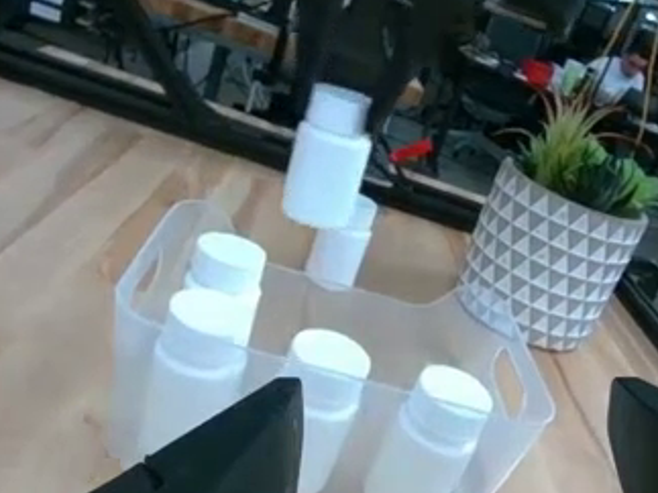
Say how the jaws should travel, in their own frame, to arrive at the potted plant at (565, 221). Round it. right 11 cm; down 6 cm; forward 40 cm
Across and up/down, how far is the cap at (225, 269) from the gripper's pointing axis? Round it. left 9 cm; down 3 cm
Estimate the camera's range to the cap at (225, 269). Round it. 28 cm
